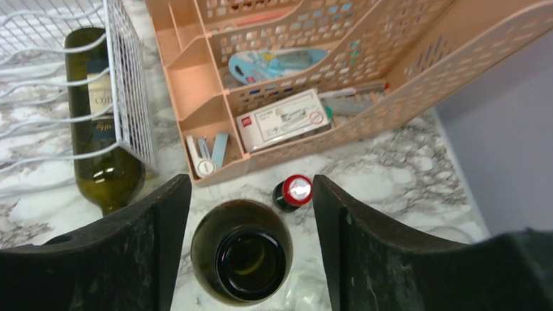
### If the red cap at 298,183 stays put and the wine bottle at 110,174 is nudged so they separate, which way is the wine bottle at 110,174 nudged, left or right, as the camera sees it?
left

### If the red cap at 298,183 and the wine bottle at 110,174 were packed into a tray keeping their left-to-right order from the photo, which end would the red cap at 298,183 go in, left or right?
right

### Suppose the planner mirrors the frame horizontally. Which side, right or left, holds the rack at 415,28?
left

### Which side edge of the frame is the rack at 415,28 farthest from: right or left?
left

